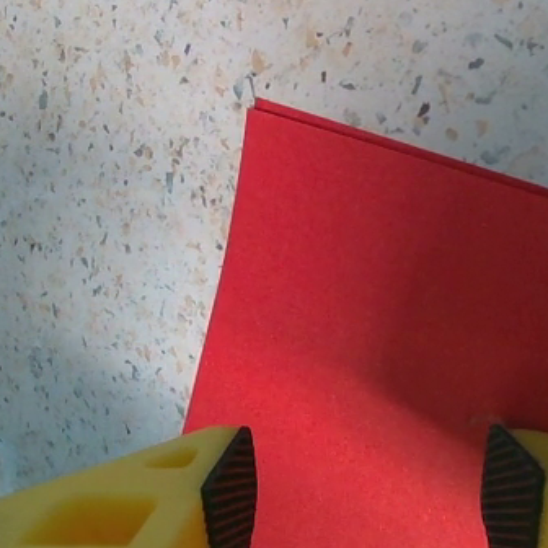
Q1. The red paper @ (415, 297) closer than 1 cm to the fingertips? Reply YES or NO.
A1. NO.

